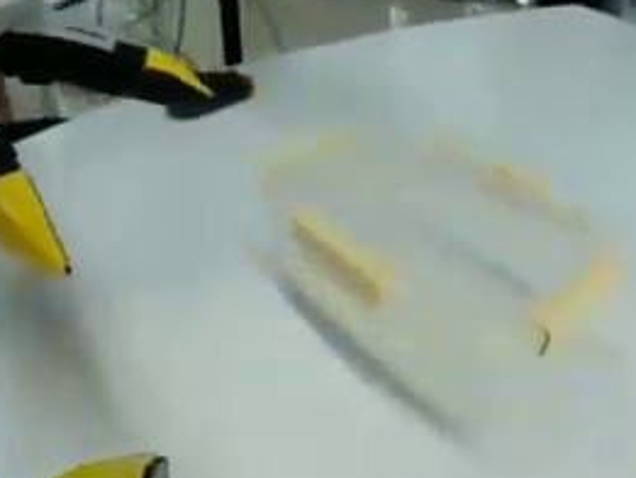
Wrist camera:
- Report the depth value at the surface at (266,191). (in mm) Digits only.
= 379
- What is the depth separation between the surface at (106,398) and the surface at (286,3), the farther of the two? (in mm) Digits only.
= 3976
- What's the z-distance of the surface at (240,35) from the camera? (in mm) Digits only.
= 881
- What's farther from the viewpoint: the surface at (37,257) or the surface at (427,10)?
= surface at (427,10)
- How far off is the surface at (252,25) from whoever took this picture? (in mm) Digits only.
= 3639
- In three-dimensional space, how far apart are the surface at (240,35) and the surface at (37,257)? (in mm) Digits only.
= 785
